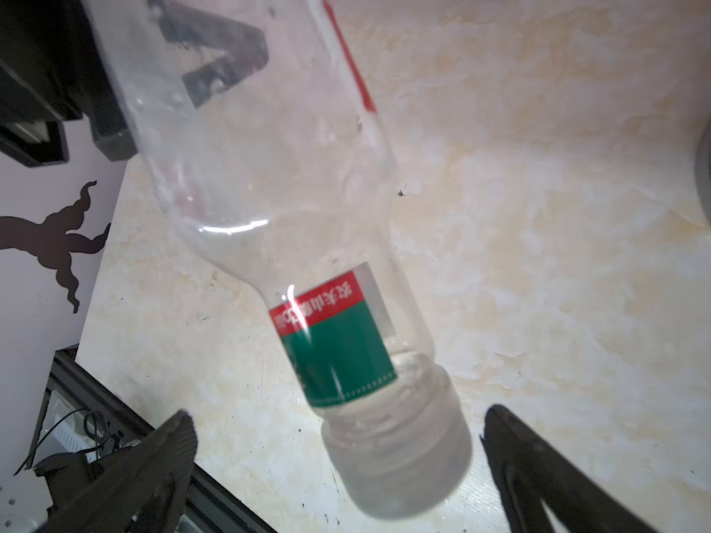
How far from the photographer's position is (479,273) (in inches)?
12.40

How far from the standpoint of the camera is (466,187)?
0.324 meters

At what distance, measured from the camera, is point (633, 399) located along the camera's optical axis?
0.268 metres

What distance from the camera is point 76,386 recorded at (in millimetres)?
534

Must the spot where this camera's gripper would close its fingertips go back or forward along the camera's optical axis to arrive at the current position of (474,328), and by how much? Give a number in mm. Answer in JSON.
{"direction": "forward", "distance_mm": 217}

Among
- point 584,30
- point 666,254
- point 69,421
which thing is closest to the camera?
point 666,254

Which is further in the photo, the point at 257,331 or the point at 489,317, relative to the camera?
the point at 257,331

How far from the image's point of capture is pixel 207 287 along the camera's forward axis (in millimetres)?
444

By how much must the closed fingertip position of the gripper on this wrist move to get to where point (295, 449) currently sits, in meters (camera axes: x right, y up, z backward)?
(-0.069, -0.164, -0.278)

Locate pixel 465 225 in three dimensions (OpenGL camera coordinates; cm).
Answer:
(11.6, 4.2, -32.2)

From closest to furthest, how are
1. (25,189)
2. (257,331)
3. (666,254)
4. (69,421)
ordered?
(666,254)
(257,331)
(25,189)
(69,421)

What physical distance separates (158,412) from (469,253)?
1.657 feet

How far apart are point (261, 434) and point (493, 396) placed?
286mm

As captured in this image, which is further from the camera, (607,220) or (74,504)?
(607,220)

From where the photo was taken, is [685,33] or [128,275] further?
[128,275]

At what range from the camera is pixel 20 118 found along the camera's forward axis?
0.276 ft

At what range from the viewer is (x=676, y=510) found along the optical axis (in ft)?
0.841

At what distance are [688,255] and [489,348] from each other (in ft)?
0.558

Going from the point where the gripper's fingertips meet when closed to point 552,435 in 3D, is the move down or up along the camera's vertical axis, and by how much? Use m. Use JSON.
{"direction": "down", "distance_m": 0.095}

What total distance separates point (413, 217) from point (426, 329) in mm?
117

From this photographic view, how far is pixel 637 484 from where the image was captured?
0.265 meters

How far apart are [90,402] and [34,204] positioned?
340 mm

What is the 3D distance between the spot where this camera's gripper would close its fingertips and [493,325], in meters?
0.255

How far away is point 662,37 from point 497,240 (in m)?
0.214

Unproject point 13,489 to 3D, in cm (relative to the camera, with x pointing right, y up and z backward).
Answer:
(-34.1, -20.8, -28.6)

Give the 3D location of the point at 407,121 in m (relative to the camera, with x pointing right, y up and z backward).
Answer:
(0.060, 0.161, -0.352)

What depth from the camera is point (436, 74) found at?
34.3cm
